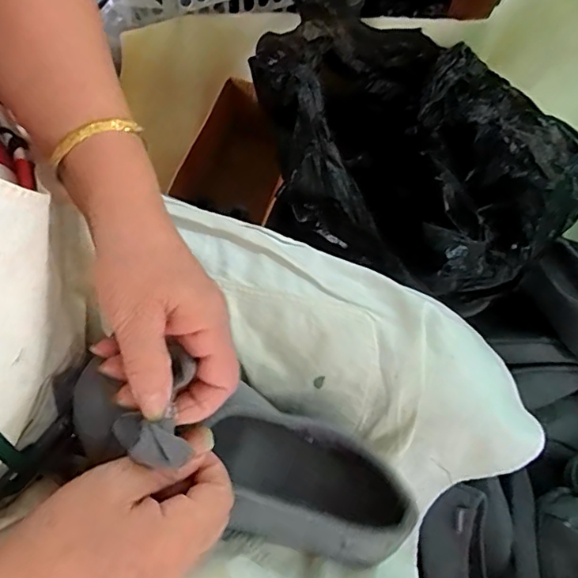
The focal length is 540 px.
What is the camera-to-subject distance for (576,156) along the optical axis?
72.6 centimetres

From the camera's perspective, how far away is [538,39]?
888mm

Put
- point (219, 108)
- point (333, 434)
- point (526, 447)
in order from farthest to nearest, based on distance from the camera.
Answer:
point (219, 108)
point (526, 447)
point (333, 434)

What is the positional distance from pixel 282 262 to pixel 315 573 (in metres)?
0.216

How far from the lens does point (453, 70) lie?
0.689 metres

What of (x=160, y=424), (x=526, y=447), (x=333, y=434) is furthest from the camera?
(x=526, y=447)

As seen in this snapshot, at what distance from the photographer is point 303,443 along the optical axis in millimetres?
387

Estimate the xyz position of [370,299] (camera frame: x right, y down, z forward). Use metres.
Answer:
(0.060, 0.008, 0.396)

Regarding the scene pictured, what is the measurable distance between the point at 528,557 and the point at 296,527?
416mm

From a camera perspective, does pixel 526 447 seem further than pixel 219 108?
No

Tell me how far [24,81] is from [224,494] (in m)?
0.264

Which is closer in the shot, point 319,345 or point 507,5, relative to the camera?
point 319,345

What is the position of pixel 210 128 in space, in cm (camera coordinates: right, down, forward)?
(-11.7, -24.1, 80.1)

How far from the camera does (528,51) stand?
34.94 inches

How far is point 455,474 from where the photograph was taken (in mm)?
434

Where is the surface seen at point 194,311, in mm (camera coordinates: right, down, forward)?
(-51, 12, 287)

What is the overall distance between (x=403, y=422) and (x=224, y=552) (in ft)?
0.491

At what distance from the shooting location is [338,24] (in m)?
0.781

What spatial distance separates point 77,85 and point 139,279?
0.123 m

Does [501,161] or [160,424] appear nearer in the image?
[160,424]

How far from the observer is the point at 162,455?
285mm

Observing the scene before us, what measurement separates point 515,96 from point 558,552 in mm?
609

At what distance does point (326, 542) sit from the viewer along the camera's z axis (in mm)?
343
